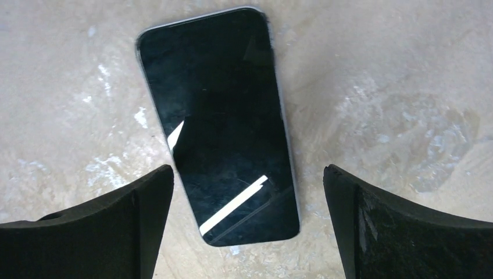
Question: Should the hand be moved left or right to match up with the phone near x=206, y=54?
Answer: Left.

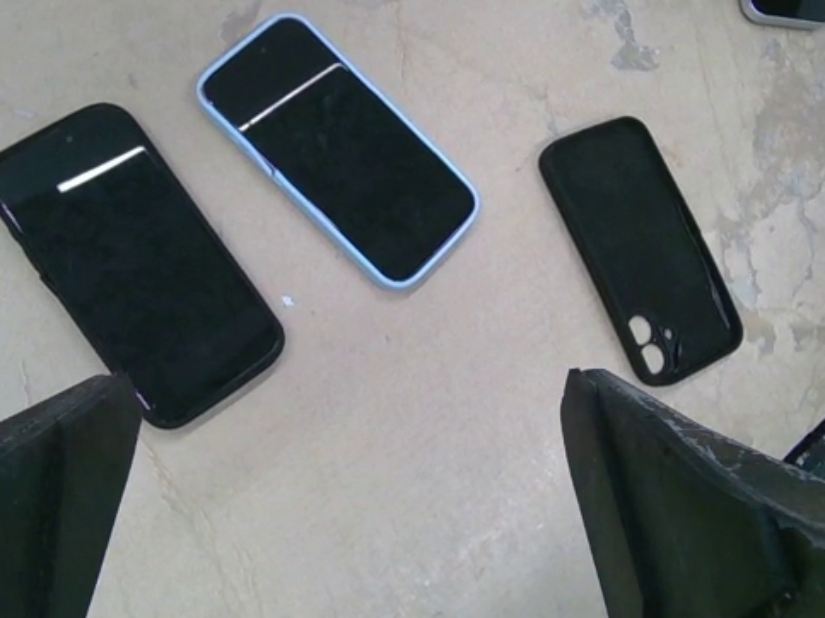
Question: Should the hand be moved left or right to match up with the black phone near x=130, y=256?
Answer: Left.

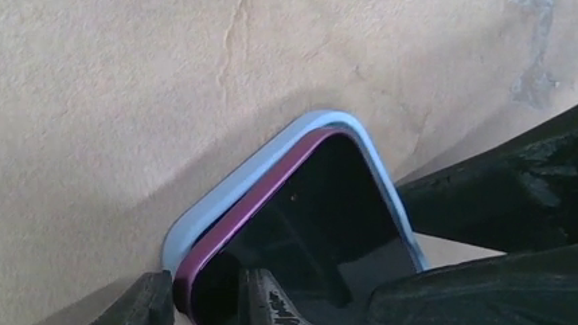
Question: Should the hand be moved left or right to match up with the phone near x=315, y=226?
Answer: Right.

